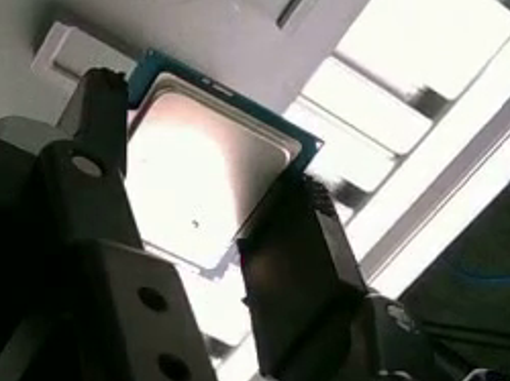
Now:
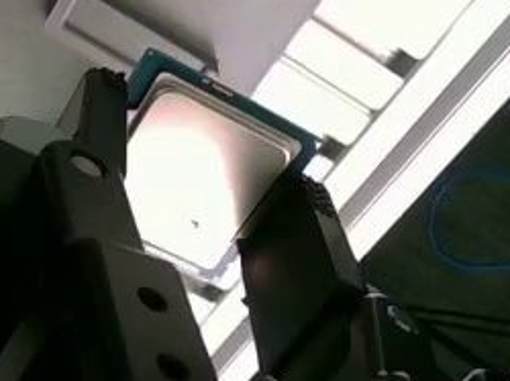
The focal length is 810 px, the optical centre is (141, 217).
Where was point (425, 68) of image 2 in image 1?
[455, 110]
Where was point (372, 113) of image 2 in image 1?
[397, 158]
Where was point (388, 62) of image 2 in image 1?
[414, 101]
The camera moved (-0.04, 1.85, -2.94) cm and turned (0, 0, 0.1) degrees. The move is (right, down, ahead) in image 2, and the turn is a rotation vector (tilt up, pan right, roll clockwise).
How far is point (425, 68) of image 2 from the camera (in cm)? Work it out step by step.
In image 1: (455, 110)
Lens distortion: small
With the camera's turn undone = (455, 110) rotated by (0, 0, -0.1) degrees = (455, 109)
Parallax in y = 109 - 68 = 41 px
Pixels from centre = 109 - 217 = -108 px
Depth = (focal length × move down - pixels from centre × move ahead) / parallax = (810 × 1.85 - (-108) × (-2.94)) / 41 = (1498.5 - 317.52) / 41 = 1180.98 / 41 = 28.8 cm
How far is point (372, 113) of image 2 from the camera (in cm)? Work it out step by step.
In image 1: (397, 158)
Lens distortion: small
With the camera's turn undone = (397, 158) rotated by (0, 0, -0.1) degrees = (397, 158)
Parallax in y = 158 - 113 = 45 px
Pixels from centre = 158 - 217 = -59 px
Depth = (focal length × move down - pixels from centre × move ahead) / parallax = (810 × 1.85 - (-59) × (-2.94)) / 45 = (1498.5 - 173.46) / 45 = 1325.04 / 45 = 29.4 cm
